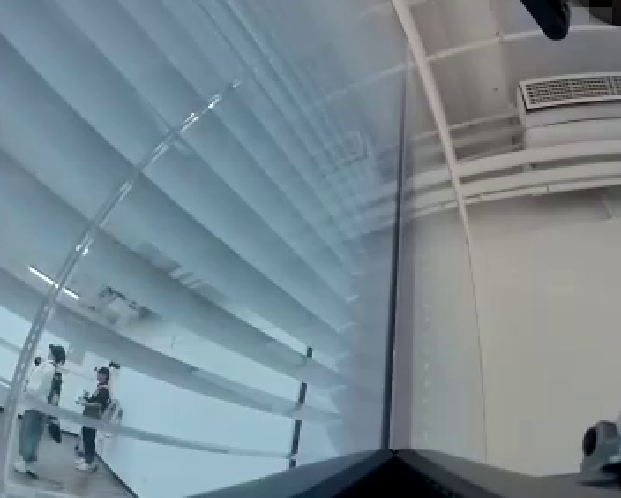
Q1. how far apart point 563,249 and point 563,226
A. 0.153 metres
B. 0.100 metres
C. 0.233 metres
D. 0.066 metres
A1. C. 0.233 metres

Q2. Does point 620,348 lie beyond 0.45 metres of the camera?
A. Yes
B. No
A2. A. Yes

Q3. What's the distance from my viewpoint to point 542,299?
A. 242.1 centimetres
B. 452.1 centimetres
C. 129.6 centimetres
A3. C. 129.6 centimetres

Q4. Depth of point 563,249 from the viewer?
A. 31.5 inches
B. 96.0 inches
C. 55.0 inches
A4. C. 55.0 inches

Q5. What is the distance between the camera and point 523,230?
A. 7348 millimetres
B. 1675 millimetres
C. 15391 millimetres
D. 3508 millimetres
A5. B. 1675 millimetres

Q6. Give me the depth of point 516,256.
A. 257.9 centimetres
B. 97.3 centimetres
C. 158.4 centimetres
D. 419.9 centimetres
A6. C. 158.4 centimetres

